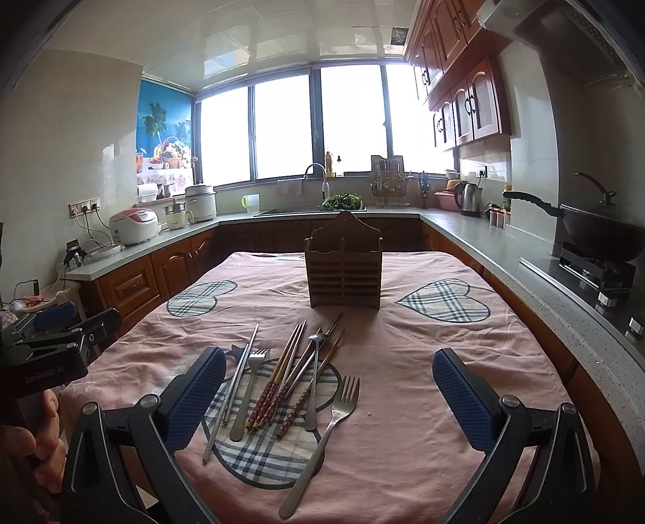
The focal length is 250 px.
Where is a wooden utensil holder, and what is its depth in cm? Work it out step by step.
Location: (344, 274)
Opposite edges: (341, 305), (344, 212)
Apparent size = sqrt((344 - 341)**2 + (305 - 212)**2) = 93 px
Actual size ~ 19.1 cm
Depth = focal length * actual size / apparent size = 250 * 19.1 / 93 = 51.3 cm
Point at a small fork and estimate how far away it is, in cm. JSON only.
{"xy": [248, 393], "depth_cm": 28.4}
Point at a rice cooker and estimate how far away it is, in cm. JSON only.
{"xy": [133, 226], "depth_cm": 108.2}
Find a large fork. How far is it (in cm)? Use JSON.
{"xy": [327, 435], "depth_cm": 22.2}
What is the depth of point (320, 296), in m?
0.499
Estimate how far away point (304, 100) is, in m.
1.970
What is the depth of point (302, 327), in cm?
42.4
